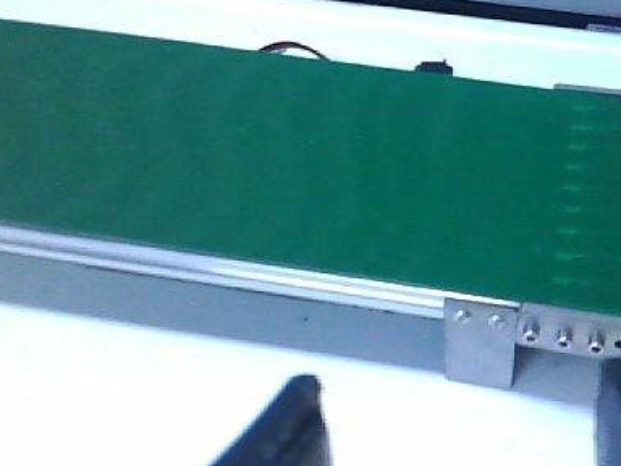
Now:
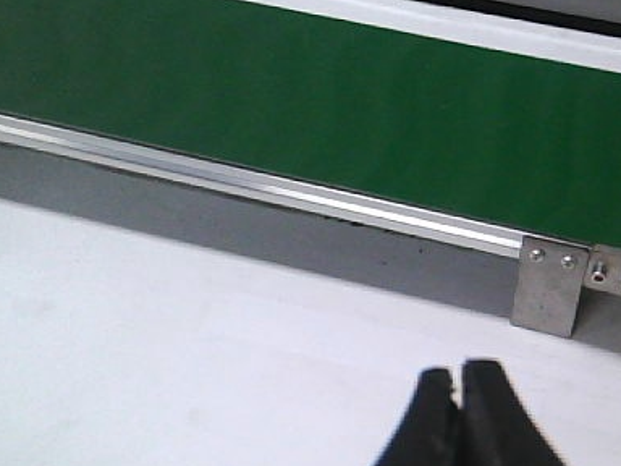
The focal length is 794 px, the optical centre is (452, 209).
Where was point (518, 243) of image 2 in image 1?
[440, 305]
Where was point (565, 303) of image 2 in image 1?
[500, 358]
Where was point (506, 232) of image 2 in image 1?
[426, 294]
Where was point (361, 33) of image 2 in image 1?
[258, 61]
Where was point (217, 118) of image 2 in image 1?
[95, 184]
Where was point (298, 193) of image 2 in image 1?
[191, 267]
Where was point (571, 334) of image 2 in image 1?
[511, 384]
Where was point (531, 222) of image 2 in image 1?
[452, 279]
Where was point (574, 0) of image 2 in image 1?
out of view
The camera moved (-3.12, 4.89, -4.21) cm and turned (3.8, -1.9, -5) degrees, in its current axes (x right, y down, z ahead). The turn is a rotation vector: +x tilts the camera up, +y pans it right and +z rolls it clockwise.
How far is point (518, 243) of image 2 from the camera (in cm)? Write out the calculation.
In image 1: (440, 305)
Lens distortion: small
With the camera's turn undone = (440, 305) rotated by (-3.8, 1.9, 5) degrees = (456, 359)
Parallax in y = 359 − 243 = 116 px
Pixels from centre = 359 − 209 = 150 px
Depth = (focal length × move down − pixels from centre × move ahead) / parallax = (794 × 4.89 − 150 × (-4.21)) / 116 = (3882.66 − (-631.5)) / 116 = 4514.16 / 116 = 38.9 cm
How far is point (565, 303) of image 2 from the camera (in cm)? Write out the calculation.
In image 1: (500, 358)
Lens distortion: small
With the camera's turn undone = (500, 358) rotated by (-3.8, 1.9, 5) degrees = (512, 419)
Parallax in y = 419 − 303 = 116 px
Pixels from centre = 419 − 209 = 210 px
Depth = (focal length × move down − pixels from centre × move ahead) / parallax = (794 × 4.89 − 210 × (-4.21)) / 116 = (3882.66 − (-884.1)) / 116 = 4766.76 / 116 = 41.1 cm
